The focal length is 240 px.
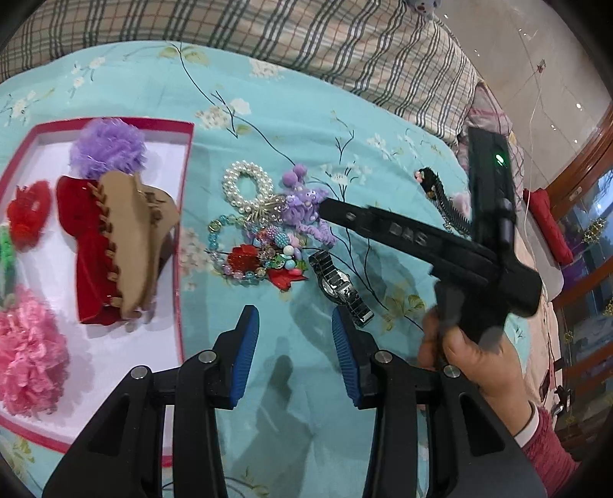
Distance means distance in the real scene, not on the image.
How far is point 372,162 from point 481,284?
263mm

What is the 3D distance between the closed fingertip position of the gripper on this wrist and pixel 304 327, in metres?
0.068

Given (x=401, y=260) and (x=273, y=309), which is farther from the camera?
(x=401, y=260)

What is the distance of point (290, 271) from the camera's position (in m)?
0.208

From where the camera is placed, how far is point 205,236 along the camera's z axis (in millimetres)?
195

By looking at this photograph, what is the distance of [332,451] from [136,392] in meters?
0.153

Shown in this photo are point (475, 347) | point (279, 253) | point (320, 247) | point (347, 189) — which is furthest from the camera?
point (347, 189)

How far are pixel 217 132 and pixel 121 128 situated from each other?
0.383 ft

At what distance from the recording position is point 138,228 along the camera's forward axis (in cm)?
12.1

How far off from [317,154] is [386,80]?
0.350m

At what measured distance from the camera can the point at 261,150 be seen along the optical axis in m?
0.261

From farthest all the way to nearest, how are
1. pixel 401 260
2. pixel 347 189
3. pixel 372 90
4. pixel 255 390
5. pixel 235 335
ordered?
1. pixel 372 90
2. pixel 347 189
3. pixel 401 260
4. pixel 255 390
5. pixel 235 335

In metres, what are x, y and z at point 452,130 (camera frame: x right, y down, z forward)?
(0.483, -0.370, 0.538)

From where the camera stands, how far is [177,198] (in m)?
0.187

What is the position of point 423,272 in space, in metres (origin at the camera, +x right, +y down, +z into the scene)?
(0.158, 0.027, 0.260)

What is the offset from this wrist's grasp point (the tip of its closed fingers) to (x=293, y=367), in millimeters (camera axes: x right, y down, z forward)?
(-1, 56, 39)

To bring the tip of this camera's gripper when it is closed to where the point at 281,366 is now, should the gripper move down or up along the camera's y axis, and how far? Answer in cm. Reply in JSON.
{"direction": "down", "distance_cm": 5.3}

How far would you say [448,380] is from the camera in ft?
0.200

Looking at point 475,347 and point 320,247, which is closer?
point 475,347

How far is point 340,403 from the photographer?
0.157m

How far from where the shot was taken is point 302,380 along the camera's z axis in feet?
0.539

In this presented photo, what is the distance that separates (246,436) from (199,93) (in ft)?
1.178

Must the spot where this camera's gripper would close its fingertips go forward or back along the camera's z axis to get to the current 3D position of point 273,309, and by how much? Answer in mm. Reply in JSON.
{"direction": "forward", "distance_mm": 61}

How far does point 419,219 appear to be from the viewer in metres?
0.305

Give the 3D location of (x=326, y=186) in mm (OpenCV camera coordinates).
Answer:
(37, -77, 273)

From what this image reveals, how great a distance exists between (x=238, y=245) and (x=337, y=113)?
279 millimetres

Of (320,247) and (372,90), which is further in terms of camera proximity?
(372,90)
